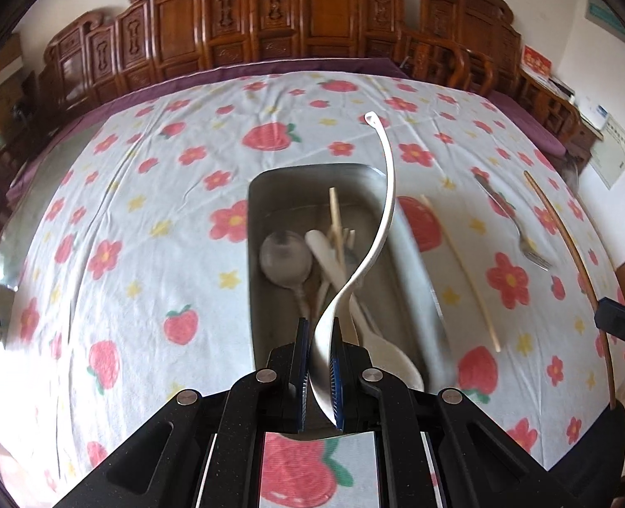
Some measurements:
Estimate the real-world distance between the white cloth at (131, 236) and point (237, 291). (in centimetres)
roughly 15.8 centimetres
So how far away from us is the white cloth at (131, 236) in this picture? (in centimetres)
24.5 centimetres or so.
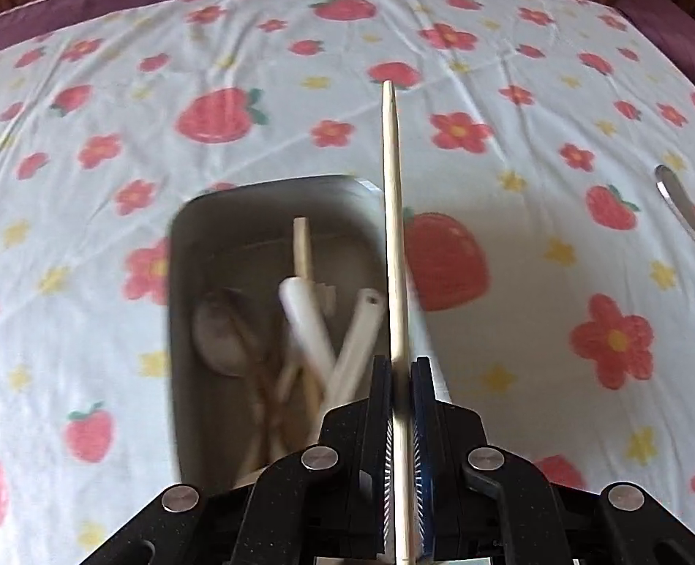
Estimate the real-world distance between the grey bin at (182, 229) and point (519, 67). (in centimetres)
roughly 39.3 centimetres
So how far away from us is the grey bin at (182, 229) in this picture? (in centimetres)
24.2 centimetres or so.
